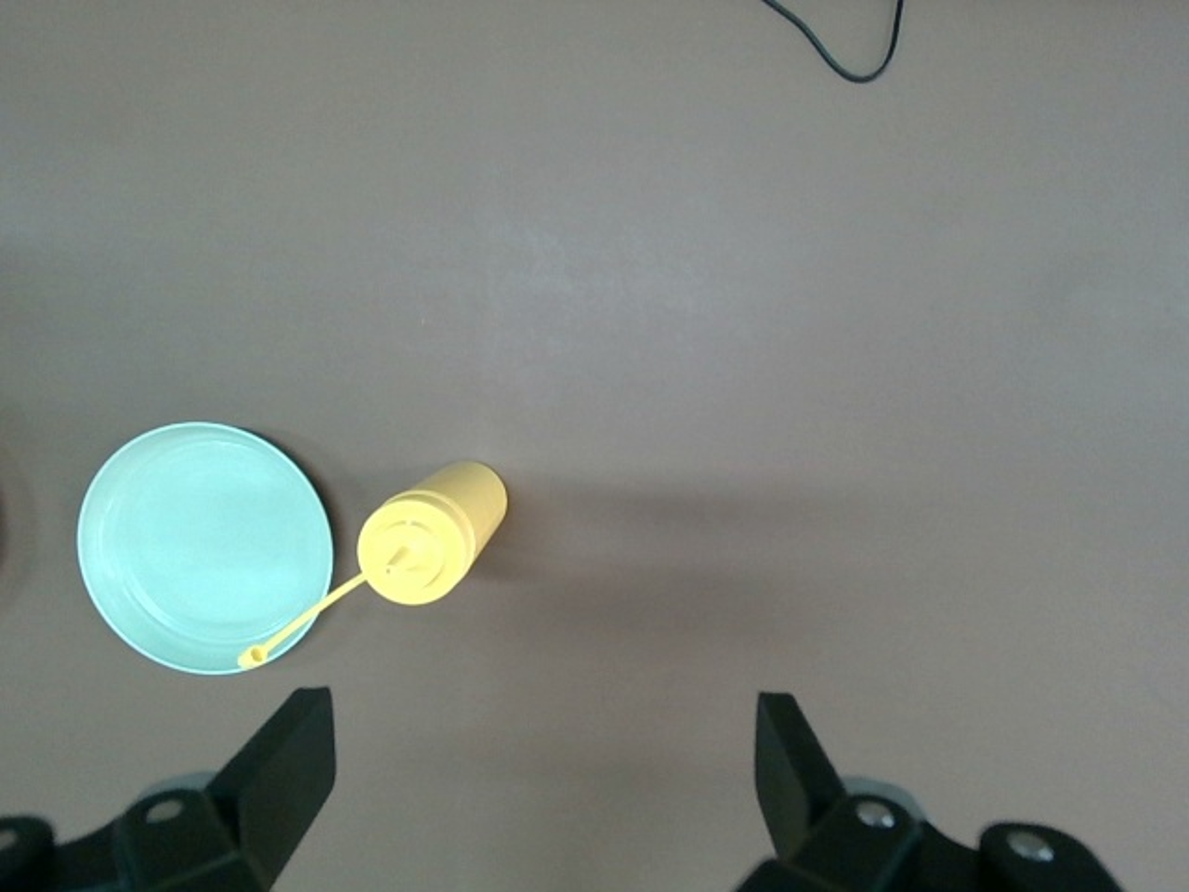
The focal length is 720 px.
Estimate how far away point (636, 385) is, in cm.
55.4
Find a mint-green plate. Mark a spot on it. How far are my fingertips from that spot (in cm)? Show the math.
Where the fingertips would meet: pixel (551, 710), depth ≈ 16.4 cm
Mint-green plate: pixel (205, 528), depth ≈ 56.7 cm
Forward = object depth - fingertip depth = 56.7 - 16.4 = 40.3 cm
Right of the fingertips ≈ -30.2 cm
Down from the fingertips ≈ 0.3 cm
Straight-line distance = sqrt(forward^2 + right^2 + down^2) = sqrt(40.3^2 + (-30.2)^2 + 0.3^2) = 50.4 cm
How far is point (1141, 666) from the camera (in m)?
0.57
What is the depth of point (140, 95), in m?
0.54
